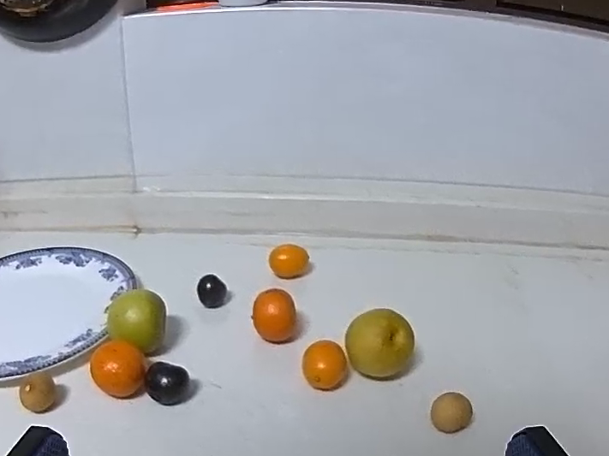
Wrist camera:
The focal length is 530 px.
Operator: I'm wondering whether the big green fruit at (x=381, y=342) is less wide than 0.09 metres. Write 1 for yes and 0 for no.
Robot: 1
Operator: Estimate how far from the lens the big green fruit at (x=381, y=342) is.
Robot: ~34.9 centimetres
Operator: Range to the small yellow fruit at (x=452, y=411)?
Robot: ~31.4 centimetres
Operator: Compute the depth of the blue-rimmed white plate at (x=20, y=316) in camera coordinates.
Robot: ~43.9 centimetres
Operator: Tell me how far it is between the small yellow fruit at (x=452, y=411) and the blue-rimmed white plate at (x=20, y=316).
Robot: ~37.4 centimetres
